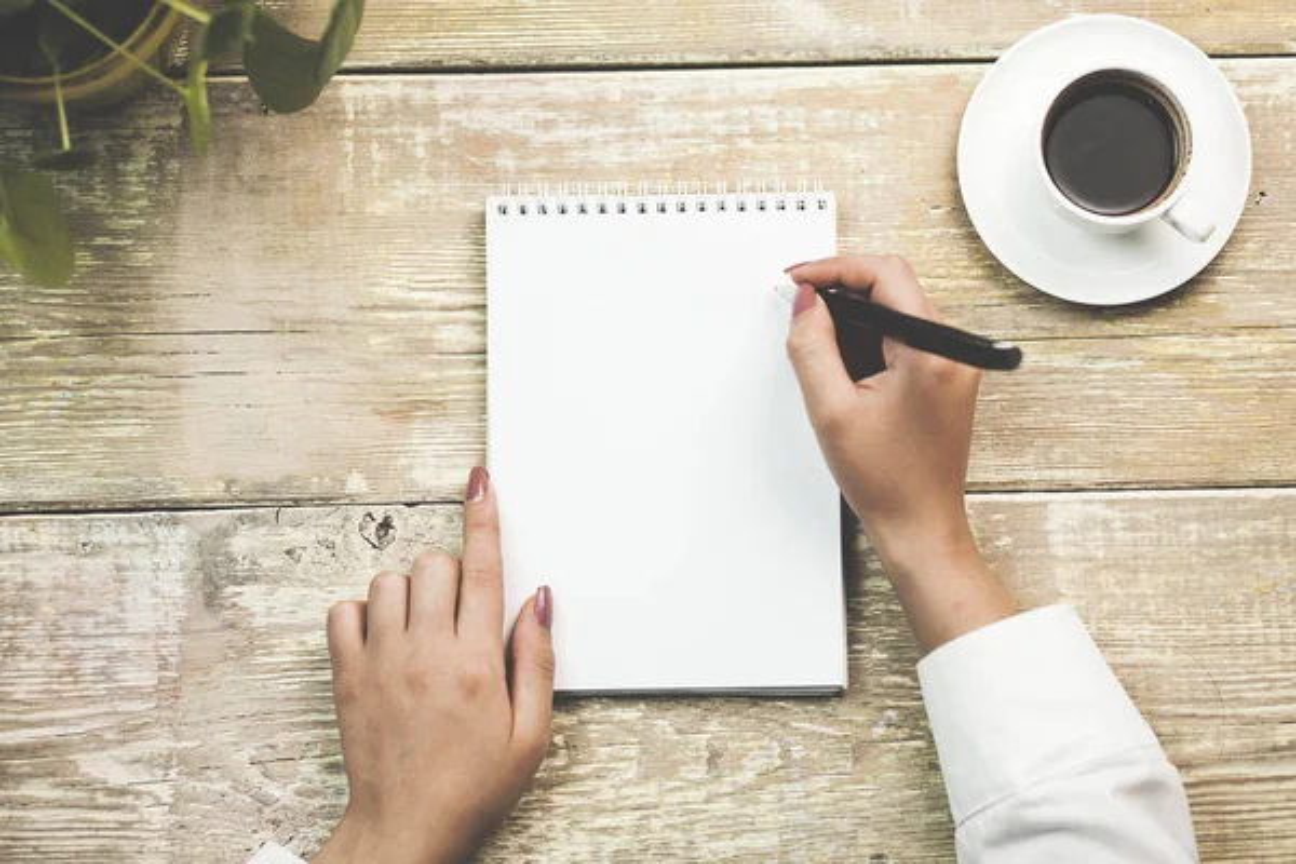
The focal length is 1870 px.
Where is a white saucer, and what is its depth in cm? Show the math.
Pixel: (1027, 195)
Edge pixels: (968, 214), (1240, 106)
Span in the image = sqrt((1240 - 968)^2 + (214 - 106)^2) = 293 px
Real span: about 12.9 cm
Depth = focal length * real span / span in the image = 1870 * 12.9 / 293 = 82.3 cm
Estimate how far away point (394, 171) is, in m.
0.844
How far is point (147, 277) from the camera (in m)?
0.840
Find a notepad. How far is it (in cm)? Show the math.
Pixel: (664, 439)
Edge pixels: (612, 197), (711, 690)
Span in the image = sqrt((711 - 612)^2 + (690 - 197)^2) = 503 px
Real span: about 22.1 cm
Depth = focal length * real span / span in the image = 1870 * 22.1 / 503 = 82.2 cm
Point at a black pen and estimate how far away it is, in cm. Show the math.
Pixel: (921, 331)
Edge pixels: (815, 290), (1020, 363)
Span in the image = sqrt((1020 - 815)^2 + (363 - 290)^2) = 218 px
Real span: about 8.9 cm
Depth = focal length * real span / span in the image = 1870 * 8.9 / 218 = 76.3 cm
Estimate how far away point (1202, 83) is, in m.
0.823
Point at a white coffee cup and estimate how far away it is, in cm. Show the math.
Pixel: (1173, 191)
Edge pixels: (1068, 83), (1195, 240)
Span in the image = sqrt((1195 - 1068)^2 + (240 - 83)^2) = 202 px
Real span: about 8.7 cm
Depth = focal length * real span / span in the image = 1870 * 8.7 / 202 = 80.5 cm
